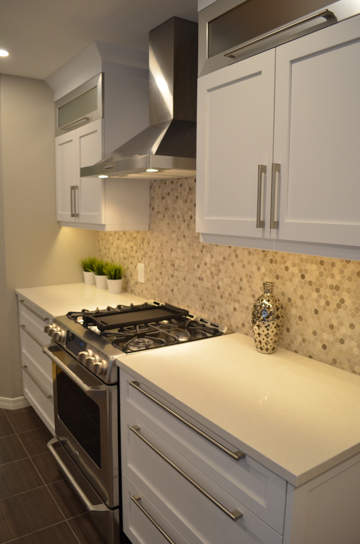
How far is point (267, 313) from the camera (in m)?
1.640
